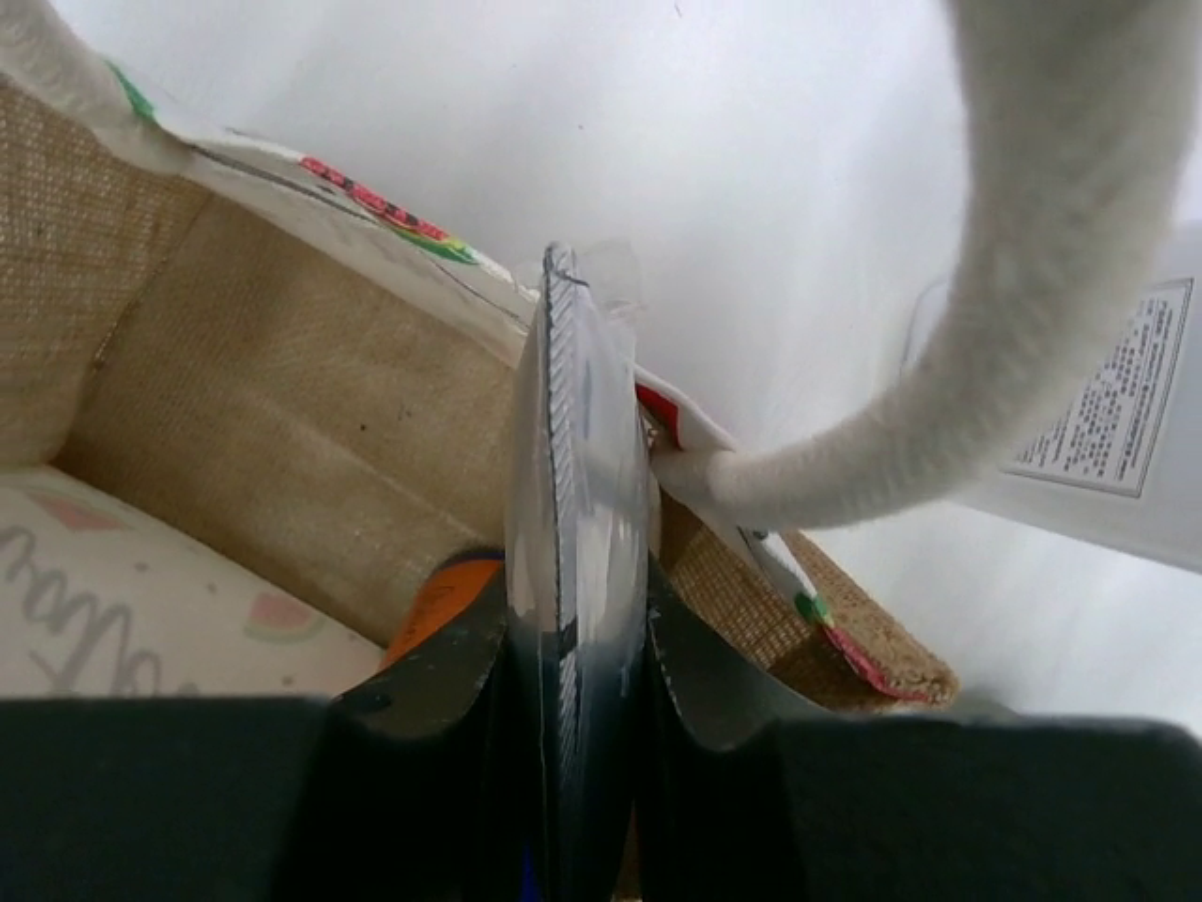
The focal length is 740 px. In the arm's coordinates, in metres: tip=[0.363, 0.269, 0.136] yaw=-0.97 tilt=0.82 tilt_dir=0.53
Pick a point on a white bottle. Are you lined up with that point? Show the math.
White bottle: pixel (1112, 478)
Going straight down, the gripper lands at: (582, 557)
Gap right in the image ≈ 0.117 m
Gap up in the image ≈ 0.015 m
Image right, in the arm's axes = (cos(yaw), sin(yaw)) = (cos(-0.97), sin(-0.97)) = (0.565, -0.825)
Image up, in the arm's axes = (-sin(yaw), cos(yaw)) = (0.825, 0.565)
Move = gap right × image right + gap up × image up = 0.117 × (0.565, -0.825) + 0.015 × (0.825, 0.565) = (0.078, -0.088) m
New position = tip + move = (0.363, 0.269) + (0.078, -0.088) = (0.441, 0.181) m
Distance to move = √(0.078² + (-0.088)²) = 0.118 m
Lined up (within 0.02 m)? 0.118 ≥ 0.02, so no
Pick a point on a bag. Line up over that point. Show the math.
Bag: pixel (248, 348)
Going straight down, the gripper lands at: (582, 557)
Gap right in the image ≈ -0.106 m
Gap up in the image ≈ 0.051 m
Image right, in the arm's axes = (cos(yaw), sin(yaw)) = (cos(-0.97), sin(-0.97)) = (0.565, -0.825)
Image up, in the arm's axes = (-sin(yaw), cos(yaw)) = (0.825, 0.565)
Move = gap right × image right + gap up × image up = -0.106 × (0.565, -0.825) + 0.051 × (0.825, 0.565) = (-0.018, 0.116) m
New position = tip + move = (0.363, 0.269) + (-0.018, 0.116) = (0.345, 0.385) m
Distance to move = √((-0.018)² + 0.116²) = 0.117 m
Lined up before the move (within 0.02 m)? 0.117 ≥ 0.02, so no
